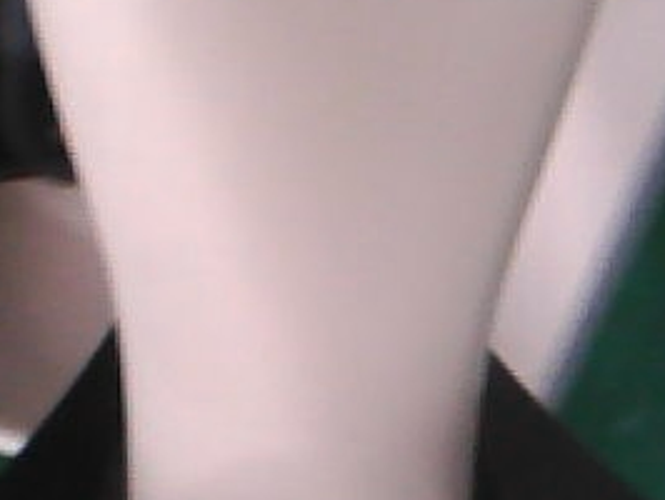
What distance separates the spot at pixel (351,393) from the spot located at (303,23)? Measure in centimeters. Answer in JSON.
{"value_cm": 2.7}

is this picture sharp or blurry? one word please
blurry

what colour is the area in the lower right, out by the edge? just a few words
dark green

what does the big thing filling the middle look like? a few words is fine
a smooth, pale pinkish shape

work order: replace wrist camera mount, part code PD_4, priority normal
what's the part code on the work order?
the part code is PD_4.

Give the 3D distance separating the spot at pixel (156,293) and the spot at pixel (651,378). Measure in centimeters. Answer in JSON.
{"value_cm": 13.5}

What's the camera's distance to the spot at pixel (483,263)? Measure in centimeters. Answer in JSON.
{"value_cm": 8.5}

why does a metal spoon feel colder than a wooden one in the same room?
metal conducts heat away from your hand faster than wood does.

